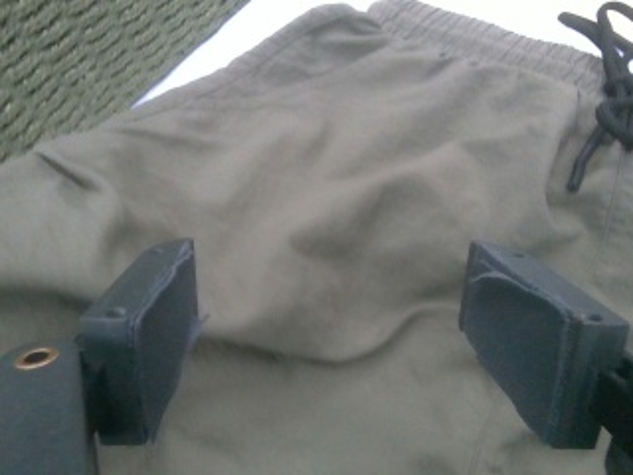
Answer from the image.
Q: Depth-wise, which is further back, the spot at pixel (592, 76) or the spot at pixel (481, 339)?
A: spot at pixel (592, 76)
Q: Checking: how far is the spot at pixel (82, 125) from my camera right now in centimetres? Just the number.
A: 28.5
Q: What is the distance between the camera and the spot at pixel (374, 351) in centimetres? Just the number.
A: 20.8
Q: Judge whether the spot at pixel (620, 101) lies more than 9 cm away from the camera. True or false?
A: True
Q: I need to know: is the spot at pixel (54, 107) over 10 cm from the camera? True or false?
A: True
Q: Tell me the distance from the viewpoint to the spot at pixel (378, 369). I need it in centimetres. Just the number.
A: 20.3
Q: Give the 3D distance separating the spot at pixel (481, 339) and the spot at pixel (378, 369). I need it in centimetres. Just the number.
A: 11.7
